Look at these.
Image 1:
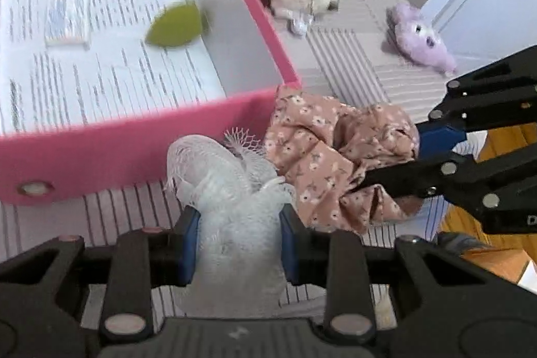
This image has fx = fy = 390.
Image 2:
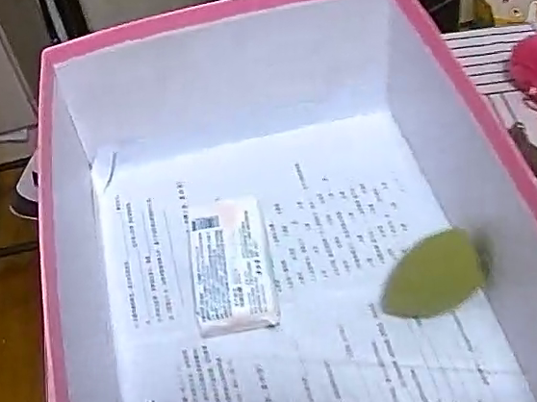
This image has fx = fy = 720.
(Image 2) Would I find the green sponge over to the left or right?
right
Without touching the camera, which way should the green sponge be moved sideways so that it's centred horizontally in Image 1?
right
